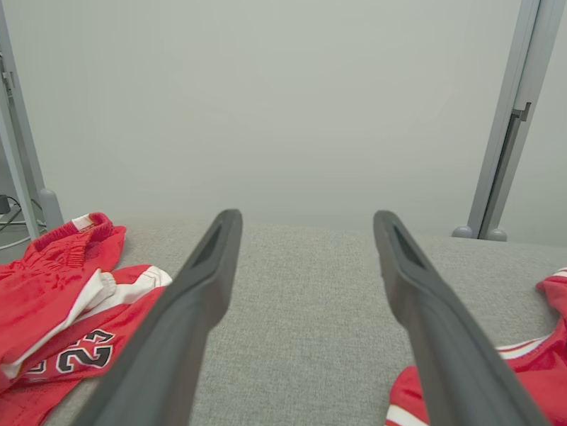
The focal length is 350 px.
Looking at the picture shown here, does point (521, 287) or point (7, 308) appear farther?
point (521, 287)

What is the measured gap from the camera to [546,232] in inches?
26.34

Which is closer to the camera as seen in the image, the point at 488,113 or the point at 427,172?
the point at 488,113

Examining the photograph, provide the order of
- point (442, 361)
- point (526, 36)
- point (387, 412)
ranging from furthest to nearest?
point (526, 36)
point (387, 412)
point (442, 361)

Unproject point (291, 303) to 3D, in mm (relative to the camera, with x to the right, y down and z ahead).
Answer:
(8, 80, 311)

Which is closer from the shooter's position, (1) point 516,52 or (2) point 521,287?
(2) point 521,287

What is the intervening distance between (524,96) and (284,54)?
443 mm

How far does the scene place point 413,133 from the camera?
639 mm

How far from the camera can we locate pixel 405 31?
0.566m

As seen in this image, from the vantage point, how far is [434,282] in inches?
2.97

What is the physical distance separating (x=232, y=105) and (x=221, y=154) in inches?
4.14

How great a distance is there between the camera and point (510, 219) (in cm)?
67.3

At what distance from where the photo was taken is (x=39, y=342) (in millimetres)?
226

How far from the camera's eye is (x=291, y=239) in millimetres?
426

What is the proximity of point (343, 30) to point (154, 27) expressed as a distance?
0.350m

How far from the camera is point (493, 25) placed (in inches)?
21.00

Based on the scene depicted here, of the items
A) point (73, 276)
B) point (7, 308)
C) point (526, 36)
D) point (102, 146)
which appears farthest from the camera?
point (102, 146)

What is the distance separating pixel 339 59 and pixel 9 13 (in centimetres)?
65.3

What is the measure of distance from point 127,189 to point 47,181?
20.4 cm

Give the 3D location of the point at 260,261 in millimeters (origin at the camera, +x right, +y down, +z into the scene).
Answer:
(-24, 51, 376)

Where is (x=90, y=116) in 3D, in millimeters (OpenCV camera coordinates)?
(-404, -203, 758)

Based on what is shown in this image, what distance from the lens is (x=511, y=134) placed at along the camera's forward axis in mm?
612

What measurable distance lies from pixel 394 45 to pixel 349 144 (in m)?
0.195
